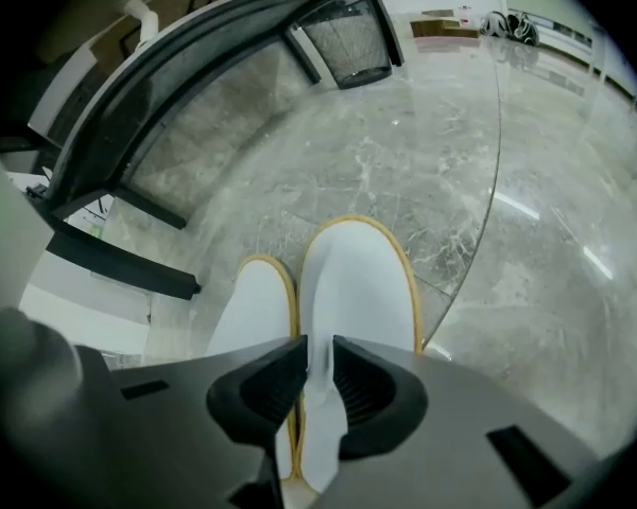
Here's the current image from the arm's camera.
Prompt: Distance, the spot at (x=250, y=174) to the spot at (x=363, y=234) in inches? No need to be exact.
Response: 14

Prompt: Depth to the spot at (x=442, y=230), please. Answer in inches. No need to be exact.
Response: 5

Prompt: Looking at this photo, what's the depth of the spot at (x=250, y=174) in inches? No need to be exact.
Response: 14

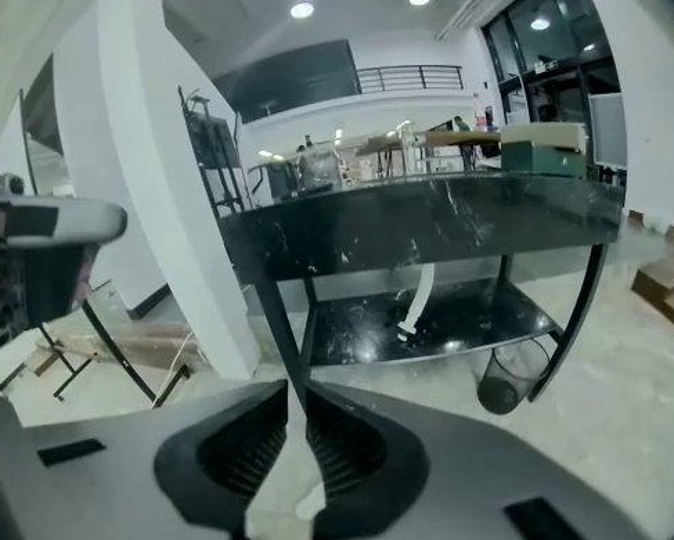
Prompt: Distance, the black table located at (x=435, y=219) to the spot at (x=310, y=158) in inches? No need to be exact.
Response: 118

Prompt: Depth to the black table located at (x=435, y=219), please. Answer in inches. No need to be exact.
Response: 14

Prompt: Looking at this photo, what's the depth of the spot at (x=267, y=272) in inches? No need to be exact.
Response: 16

